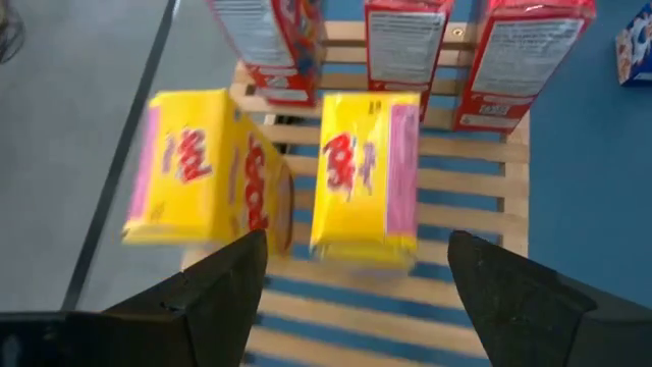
State the lateral offset of the small yellow cardboard cereal box located at [214, 189] with respect to the gripper tips.
[1] right: 0.060 m
[2] left: 0.060 m
Answer:
2
The red cereal box located at [272, 29], left or right of the fingertips, and how much?
[1] left: 0.044 m
[2] right: 0.044 m
Answer:
1
Looking at this wrist-camera photo, should the end effector go up or down to be pointed right at the red cereal box located at [272, 29]?
[1] down
[2] up
Answer:
2
If I want the jaws centered on the small yellow cardboard cereal box located at [214, 189] vertically in the wrist view, how far up or down do I go?
Answer:
up: 0.005 m
Estimate how much forward motion is left before the fingertips draw even with the red cereal box located at [272, 29].
[1] 0.116 m
[2] 0.233 m
Answer:
1
